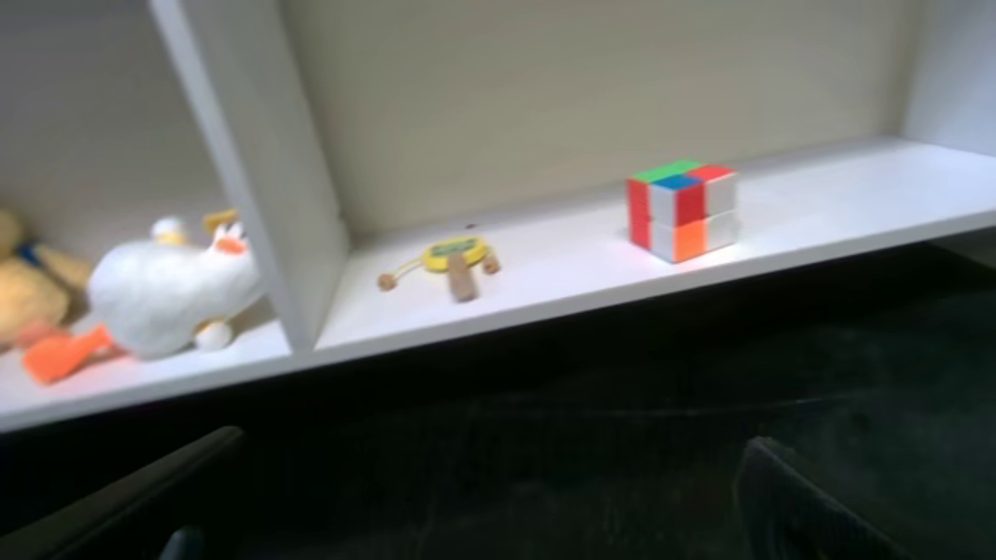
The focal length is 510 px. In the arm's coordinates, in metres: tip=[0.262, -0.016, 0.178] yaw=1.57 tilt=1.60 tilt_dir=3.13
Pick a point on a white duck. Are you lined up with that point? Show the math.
White duck: at (164, 296)
Spot straight below the gripper: below the picture
Gap right in the picture ≈ -0.219 m
Gap up in the picture ≈ 0.198 m
Picture right, in the arm's axes = (cos(yaw), sin(yaw)) = (cos(1.57), sin(1.57)) = (0.001, 1.000)
Picture up, in the arm's axes = (-sin(yaw), cos(yaw)) = (-1.000, 0.001)
Move = gap right × picture right + gap up × picture up = -0.219 × (0.001, 1.000) + 0.198 × (-1.000, 0.001) = (-0.198, -0.219) m
New position = tip + move = (0.262, -0.016) + (-0.198, -0.219) = (0.064, -0.235) m
Length of the move = √((-0.198)² + (-0.219)²) = 0.295 m
Lined up (within 0.02 m)? 0.295 ≥ 0.02, so no
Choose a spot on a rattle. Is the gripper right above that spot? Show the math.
Rattle: at (452, 266)
Spot straight below the gripper: below the picture
Gap right in the picture ≈ -0.049 m
Gap up in the picture ≈ 0.250 m
Picture right, in the arm's axes = (cos(yaw), sin(yaw)) = (cos(1.57), sin(1.57)) = (0.001, 1.000)
Picture up, in the arm's axes = (-sin(yaw), cos(yaw)) = (-1.000, 0.001)
Move = gap right × picture right + gap up × picture up = -0.049 × (0.001, 1.000) + 0.250 × (-1.000, 0.001) = (-0.250, -0.049) m
New position = tip + move = (0.262, -0.016) + (-0.250, -0.049) = (0.012, -0.065) m
Length of the move = √((-0.250)² + (-0.049)²) = 0.255 m
Lined up (within 0.02 m)? 0.255 ≥ 0.02, so no
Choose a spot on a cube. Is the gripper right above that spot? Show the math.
Cube: at (682, 210)
Spot straight below the gripper: below the picture
Gap right in the picture ≈ 0.102 m
Gap up in the picture ≈ 0.221 m
Picture right, in the arm's axes = (cos(yaw), sin(yaw)) = (cos(1.57), sin(1.57)) = (0.001, 1.000)
Picture up, in the arm's axes = (-sin(yaw), cos(yaw)) = (-1.000, 0.001)
Move = gap right × picture right + gap up × picture up = 0.102 × (0.001, 1.000) + 0.221 × (-1.000, 0.001) = (-0.221, 0.102) m
New position = tip + move = (0.262, -0.016) + (-0.221, 0.102) = (0.041, 0.086) m
Length of the move = √((-0.221)² + 0.102²) = 0.243 m
Lined up (within 0.02 m)? 0.243 ≥ 0.02, so no
